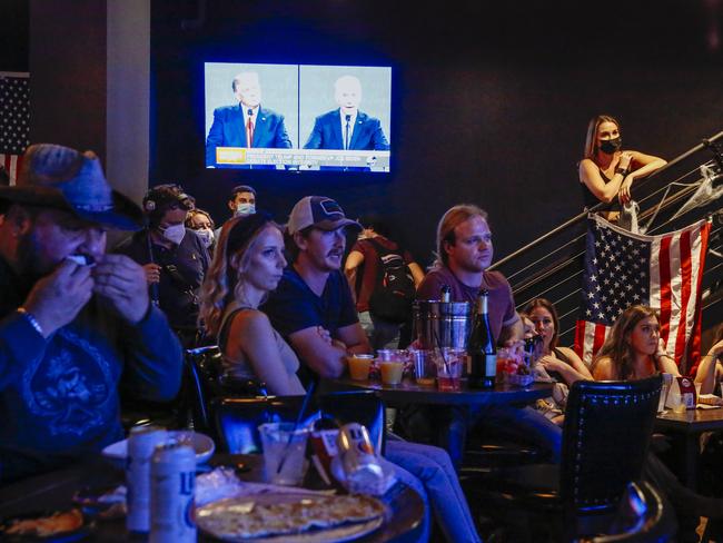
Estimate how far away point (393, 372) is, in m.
3.590
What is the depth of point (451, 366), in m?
3.572
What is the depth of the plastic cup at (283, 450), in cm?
196.8
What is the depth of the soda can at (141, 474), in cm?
162.3
